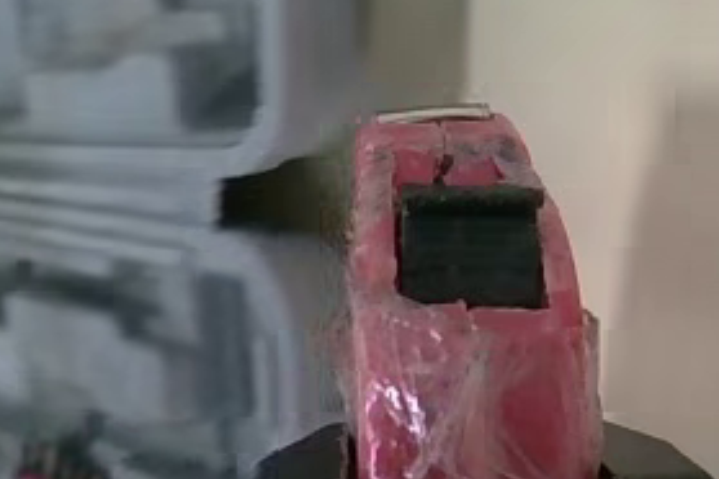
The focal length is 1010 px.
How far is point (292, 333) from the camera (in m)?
0.153
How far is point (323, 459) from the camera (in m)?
0.081
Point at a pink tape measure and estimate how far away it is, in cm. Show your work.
Position in the image: (465, 297)
Edge pixels: (356, 458), (597, 441)
Span in the image = sqrt((597 - 356)**2 + (458 - 441)**2) = 242 px
True span ~ 1.8 cm
Depth = focal length * true span / span in the image = 1010 * 1.8 / 242 = 7.5 cm
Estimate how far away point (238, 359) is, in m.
0.181
